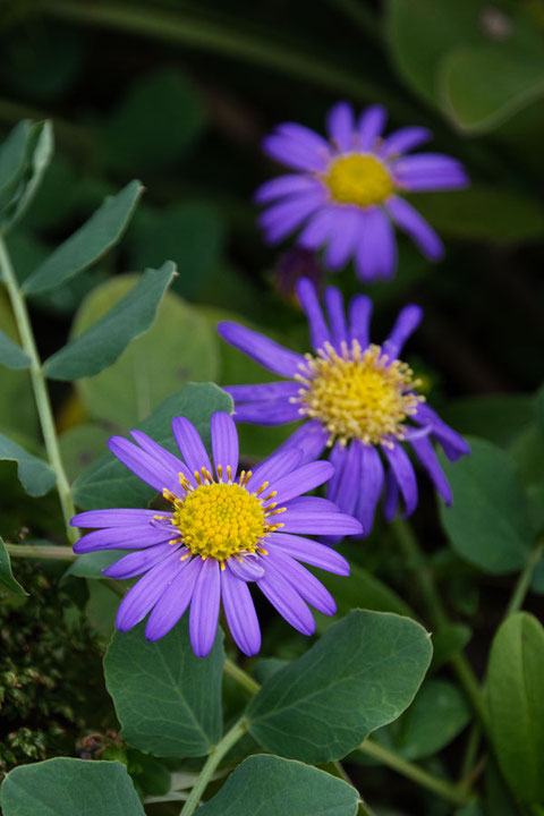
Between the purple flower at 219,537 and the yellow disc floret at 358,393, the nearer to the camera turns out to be the purple flower.
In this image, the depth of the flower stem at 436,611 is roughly 23 cm.
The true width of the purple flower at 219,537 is 3 cm.
